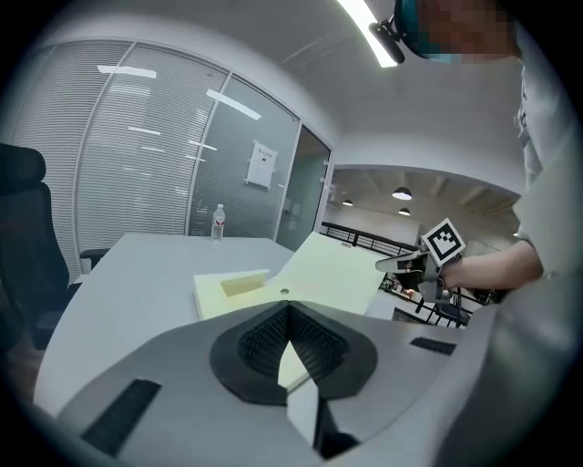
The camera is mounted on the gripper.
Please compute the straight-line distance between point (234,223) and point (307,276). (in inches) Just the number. 47.9
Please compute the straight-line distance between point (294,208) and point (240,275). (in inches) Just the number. 73.4
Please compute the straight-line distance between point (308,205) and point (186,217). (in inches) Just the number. 71.6
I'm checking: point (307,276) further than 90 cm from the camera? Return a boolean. false
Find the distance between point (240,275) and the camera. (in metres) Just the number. 0.378
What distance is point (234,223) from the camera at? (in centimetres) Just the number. 144.9
